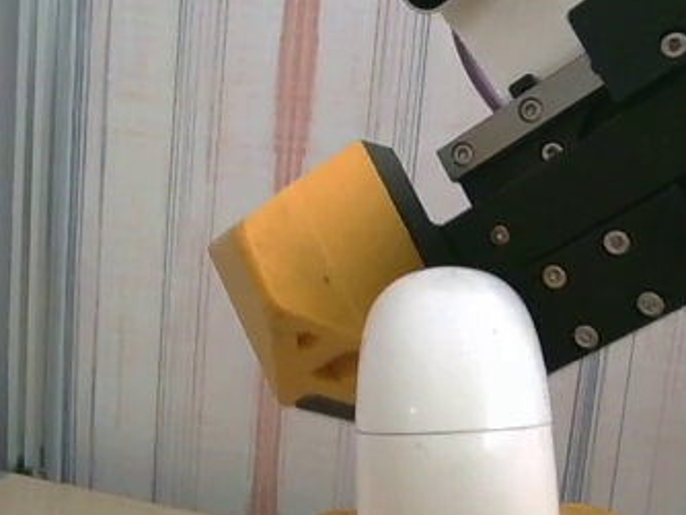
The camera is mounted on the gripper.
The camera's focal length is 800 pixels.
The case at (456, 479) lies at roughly 71 mm from the camera.
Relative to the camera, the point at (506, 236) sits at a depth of 183 mm.
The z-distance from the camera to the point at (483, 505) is 70 mm.
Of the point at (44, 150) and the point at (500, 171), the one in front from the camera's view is the point at (500, 171).
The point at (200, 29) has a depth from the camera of 777 mm.
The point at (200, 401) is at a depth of 820 mm.
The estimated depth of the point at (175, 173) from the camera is 802 mm.
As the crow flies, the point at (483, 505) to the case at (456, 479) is 3 mm.
